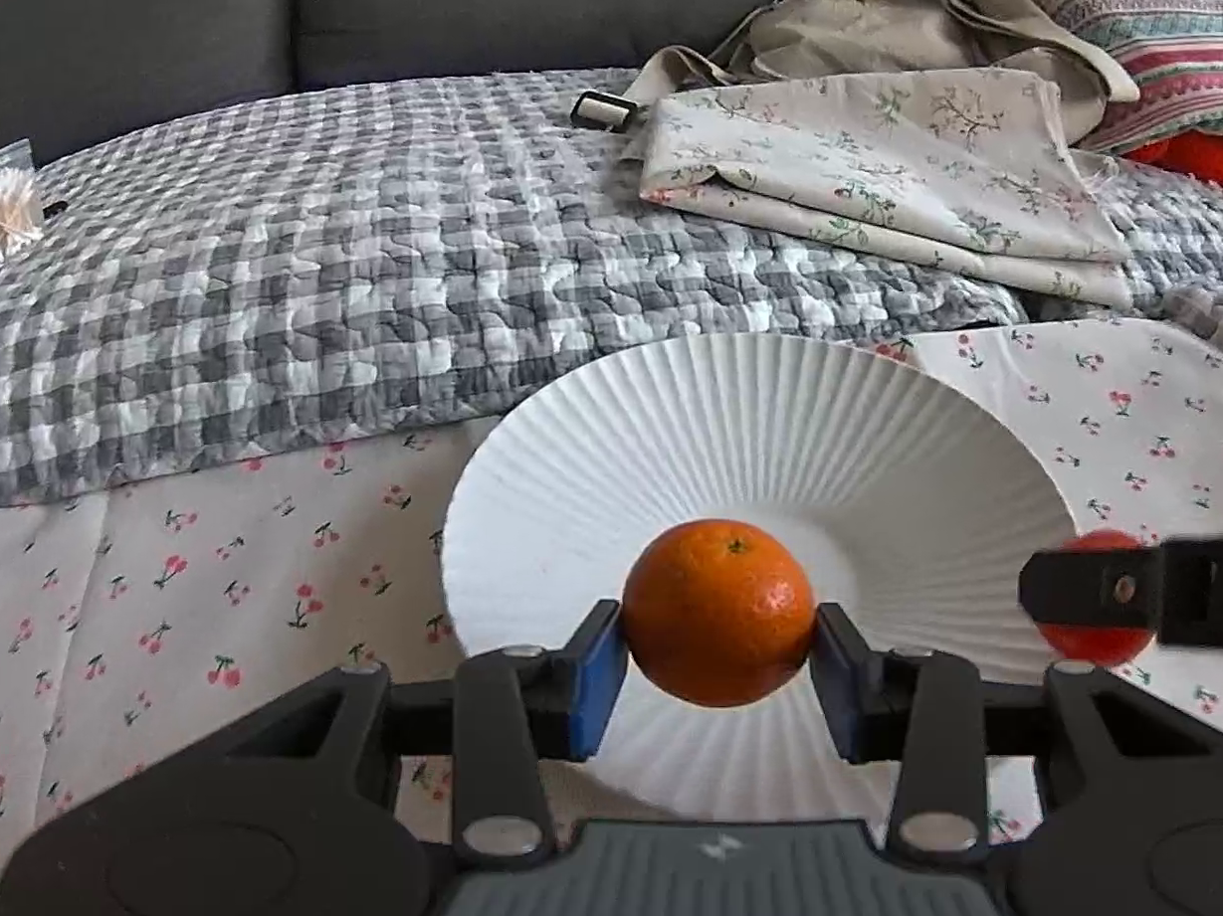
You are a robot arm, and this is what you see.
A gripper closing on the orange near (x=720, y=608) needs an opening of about 3.6 cm.
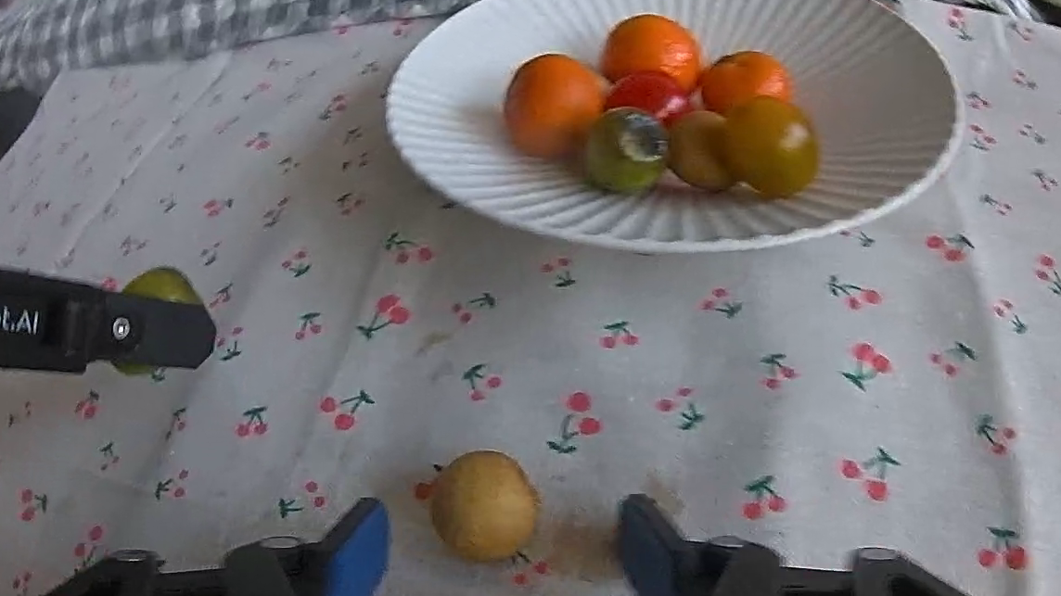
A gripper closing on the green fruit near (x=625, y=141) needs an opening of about 2.6 cm.
